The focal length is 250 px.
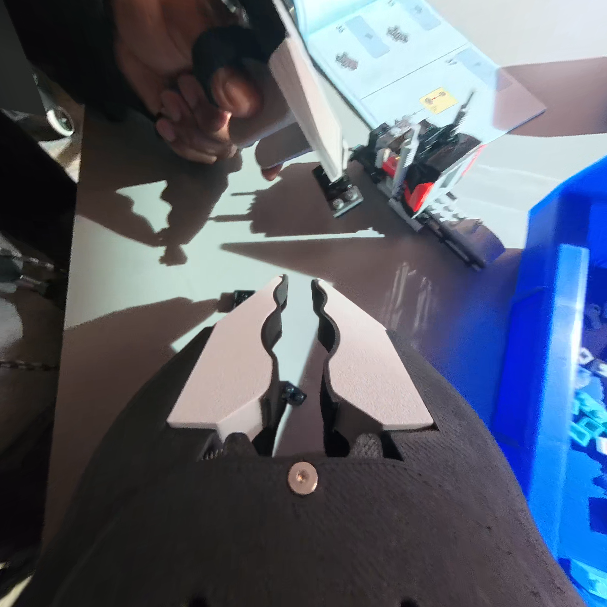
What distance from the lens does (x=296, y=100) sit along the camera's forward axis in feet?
0.412

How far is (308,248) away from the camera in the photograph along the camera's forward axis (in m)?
0.198

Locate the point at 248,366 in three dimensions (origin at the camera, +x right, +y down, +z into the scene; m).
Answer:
(-0.017, 0.020, 0.079)

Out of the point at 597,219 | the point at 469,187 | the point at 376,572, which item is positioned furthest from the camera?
the point at 469,187

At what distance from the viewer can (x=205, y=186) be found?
220 millimetres

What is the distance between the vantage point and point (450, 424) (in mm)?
65

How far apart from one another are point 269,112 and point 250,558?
17.8cm

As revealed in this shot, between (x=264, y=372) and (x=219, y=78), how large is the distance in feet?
0.510

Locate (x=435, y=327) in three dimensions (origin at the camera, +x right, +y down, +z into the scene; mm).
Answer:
(90, 16, 174)

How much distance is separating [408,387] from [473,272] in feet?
0.485

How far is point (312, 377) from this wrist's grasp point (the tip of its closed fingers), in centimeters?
6.8

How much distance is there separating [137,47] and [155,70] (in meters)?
0.012

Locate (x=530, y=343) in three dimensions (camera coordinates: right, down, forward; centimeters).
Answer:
(11.2, 2.0, 12.6)

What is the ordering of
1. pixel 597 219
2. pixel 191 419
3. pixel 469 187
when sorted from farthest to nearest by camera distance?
pixel 469 187 → pixel 597 219 → pixel 191 419

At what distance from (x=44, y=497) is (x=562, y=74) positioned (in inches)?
22.82

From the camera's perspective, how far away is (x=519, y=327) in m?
0.135

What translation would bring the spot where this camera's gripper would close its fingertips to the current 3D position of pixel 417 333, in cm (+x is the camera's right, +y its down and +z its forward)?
(7.9, 3.5, 2.1)

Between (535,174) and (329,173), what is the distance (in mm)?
179

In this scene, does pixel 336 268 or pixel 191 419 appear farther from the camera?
pixel 336 268

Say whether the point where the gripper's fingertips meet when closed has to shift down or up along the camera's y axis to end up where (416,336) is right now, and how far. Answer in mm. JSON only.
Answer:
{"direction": "down", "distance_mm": 37}

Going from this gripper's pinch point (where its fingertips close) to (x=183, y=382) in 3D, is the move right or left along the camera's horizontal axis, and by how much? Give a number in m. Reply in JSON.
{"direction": "left", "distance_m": 0.033}

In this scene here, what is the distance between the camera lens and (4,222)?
0.304m

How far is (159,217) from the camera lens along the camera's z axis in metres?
0.216

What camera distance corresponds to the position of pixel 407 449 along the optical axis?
0.196ft

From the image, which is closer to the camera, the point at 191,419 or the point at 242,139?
the point at 191,419

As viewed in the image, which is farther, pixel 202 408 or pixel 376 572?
pixel 202 408

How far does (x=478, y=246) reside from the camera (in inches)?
6.60
